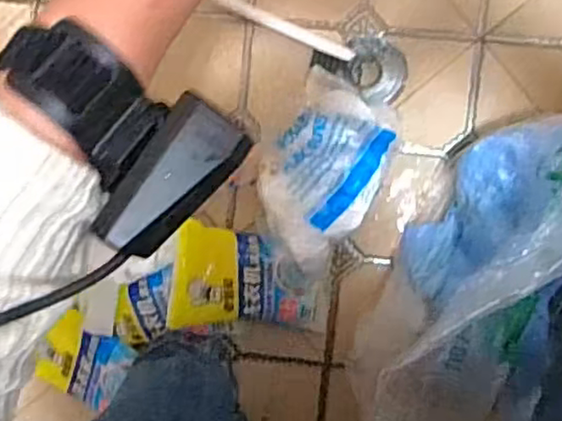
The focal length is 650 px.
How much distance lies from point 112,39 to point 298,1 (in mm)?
383

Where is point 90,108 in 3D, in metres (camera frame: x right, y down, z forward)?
(-0.072, -0.038, 0.248)

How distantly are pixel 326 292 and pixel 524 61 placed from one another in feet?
0.907

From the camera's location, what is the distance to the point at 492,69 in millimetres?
589

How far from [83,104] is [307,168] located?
36.0 cm

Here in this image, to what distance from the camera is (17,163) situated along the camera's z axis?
0.783ft

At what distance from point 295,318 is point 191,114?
0.359 m

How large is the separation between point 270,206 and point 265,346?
140 mm

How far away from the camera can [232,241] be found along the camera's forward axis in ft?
1.870

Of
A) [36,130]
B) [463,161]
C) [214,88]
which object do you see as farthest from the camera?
[214,88]

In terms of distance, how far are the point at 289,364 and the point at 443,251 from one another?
18.4 cm

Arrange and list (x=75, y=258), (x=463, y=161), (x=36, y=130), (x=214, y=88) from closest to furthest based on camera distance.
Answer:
(x=36, y=130) < (x=75, y=258) < (x=463, y=161) < (x=214, y=88)

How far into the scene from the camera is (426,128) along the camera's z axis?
0.592 m

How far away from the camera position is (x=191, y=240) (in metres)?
0.570

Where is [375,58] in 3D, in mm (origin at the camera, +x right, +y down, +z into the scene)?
(86, -138, 593)

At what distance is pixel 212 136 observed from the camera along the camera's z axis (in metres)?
0.261

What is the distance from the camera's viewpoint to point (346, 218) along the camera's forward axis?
602 millimetres

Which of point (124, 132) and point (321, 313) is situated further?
point (321, 313)

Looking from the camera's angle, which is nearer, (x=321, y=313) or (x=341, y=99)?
(x=341, y=99)

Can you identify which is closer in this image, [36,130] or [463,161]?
[36,130]

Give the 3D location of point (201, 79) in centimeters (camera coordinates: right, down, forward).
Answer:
(-7.5, -12.3, 61.4)

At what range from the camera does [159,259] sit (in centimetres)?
58.6

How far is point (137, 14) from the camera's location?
0.253 m
